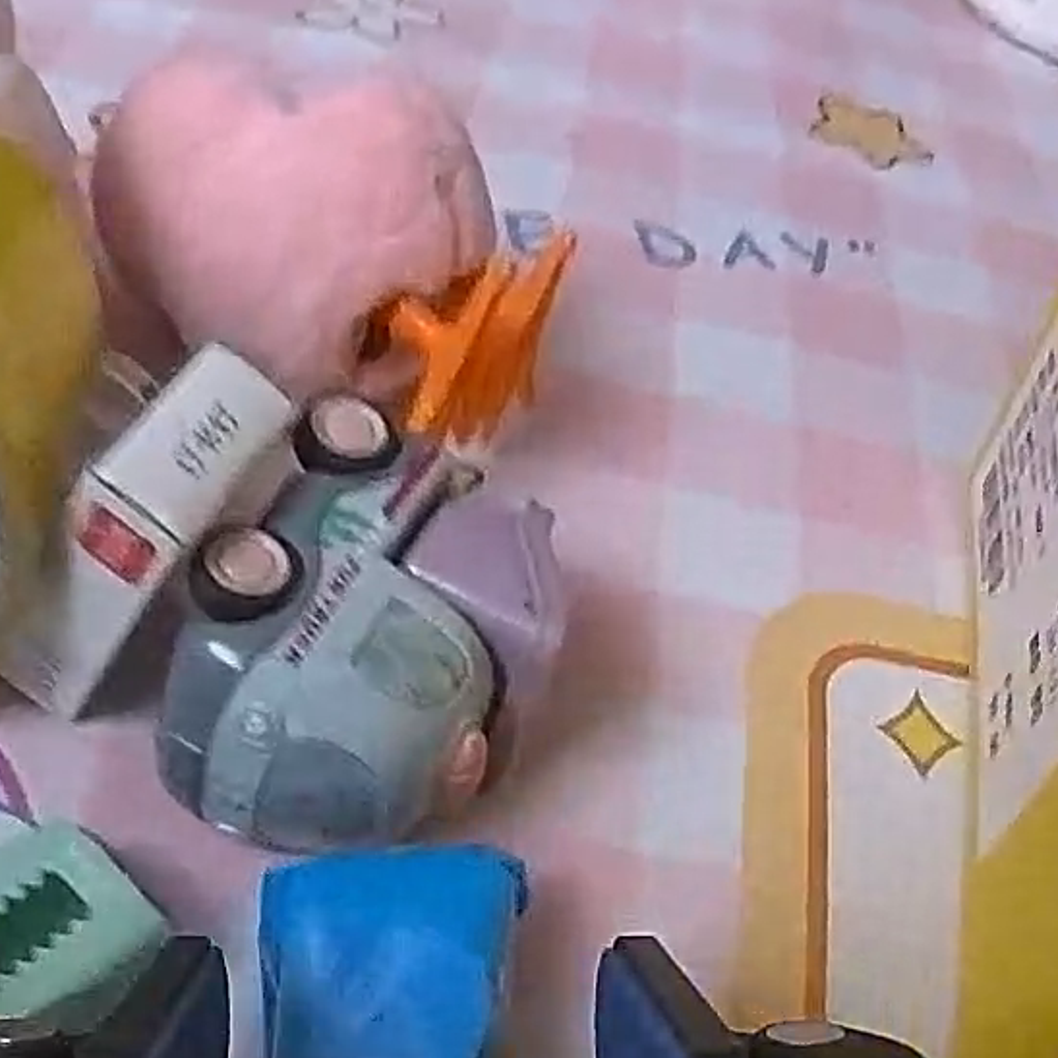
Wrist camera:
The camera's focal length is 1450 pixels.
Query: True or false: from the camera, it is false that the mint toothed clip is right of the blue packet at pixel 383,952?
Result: True
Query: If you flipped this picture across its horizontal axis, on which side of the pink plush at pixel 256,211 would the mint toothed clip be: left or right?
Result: Left
